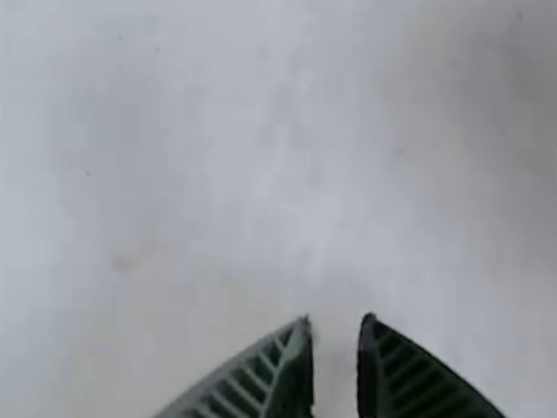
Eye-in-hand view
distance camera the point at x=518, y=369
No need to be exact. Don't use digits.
Fourteen centimetres
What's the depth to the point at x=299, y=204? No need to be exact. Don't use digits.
Sixteen centimetres
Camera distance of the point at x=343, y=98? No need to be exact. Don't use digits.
Seventeen centimetres
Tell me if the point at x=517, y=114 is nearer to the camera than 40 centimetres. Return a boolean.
True
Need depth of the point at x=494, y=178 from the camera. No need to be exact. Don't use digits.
Fifteen centimetres
